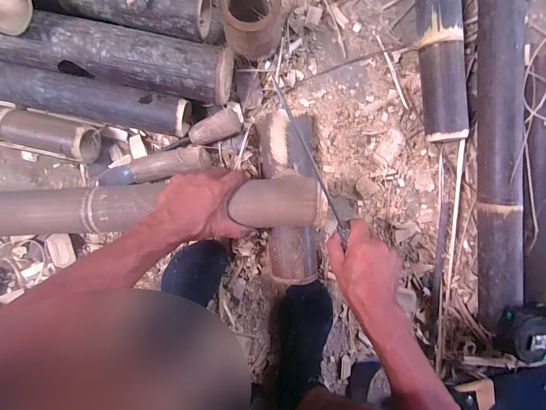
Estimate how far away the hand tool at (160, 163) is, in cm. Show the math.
Edges: (96, 181), (208, 153)
True size across the view ≈ 19.4 cm
Size in the image = √((208 - 96)² + (181 - 153)²) = 115 px
Focal length ≈ 310 px
Depth = focal length · true size / size in the image = 310 · 19.4 / 115 = 52.3 cm
